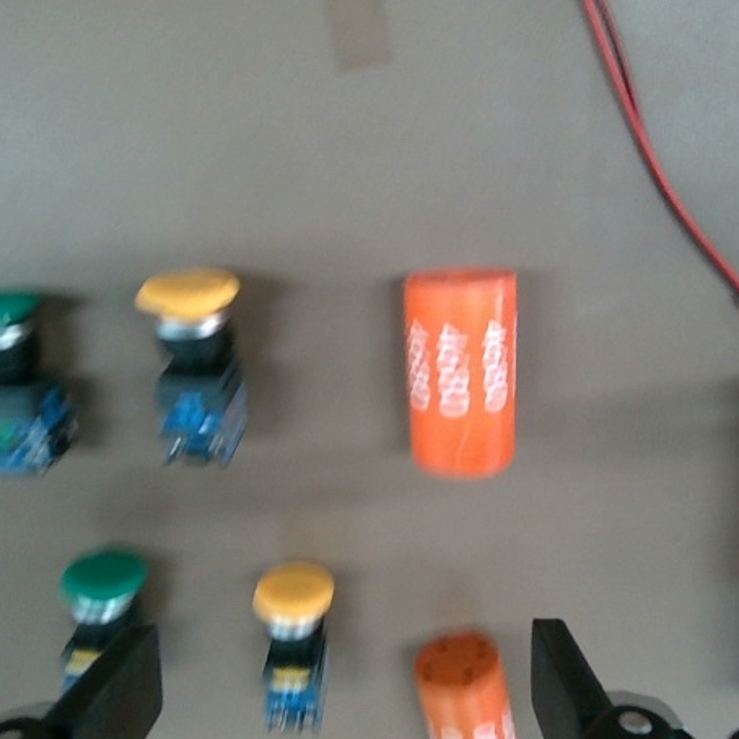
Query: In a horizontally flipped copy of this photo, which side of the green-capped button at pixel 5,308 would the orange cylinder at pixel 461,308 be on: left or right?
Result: left
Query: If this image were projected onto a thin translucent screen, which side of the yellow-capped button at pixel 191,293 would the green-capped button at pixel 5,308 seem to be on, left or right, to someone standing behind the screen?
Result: right
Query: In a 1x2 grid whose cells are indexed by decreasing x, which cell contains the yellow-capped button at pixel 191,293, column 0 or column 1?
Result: column 1
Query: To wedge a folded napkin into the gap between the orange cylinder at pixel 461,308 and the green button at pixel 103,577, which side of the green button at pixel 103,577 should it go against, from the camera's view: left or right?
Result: right
